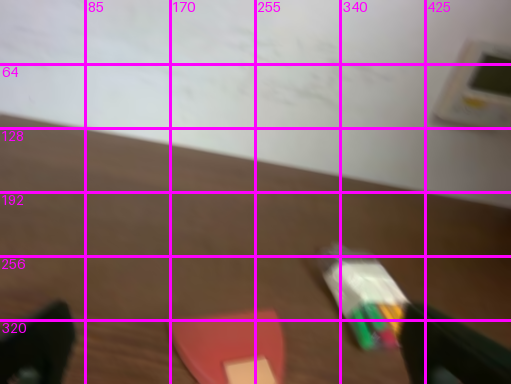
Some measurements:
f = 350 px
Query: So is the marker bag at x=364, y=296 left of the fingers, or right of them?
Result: Should be right.
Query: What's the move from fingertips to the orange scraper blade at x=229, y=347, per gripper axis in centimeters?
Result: That's 0.6cm to the left, 15.7cm down and 12.7cm forward.
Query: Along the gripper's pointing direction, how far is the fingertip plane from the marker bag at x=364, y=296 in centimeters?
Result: Close to 18.1cm.
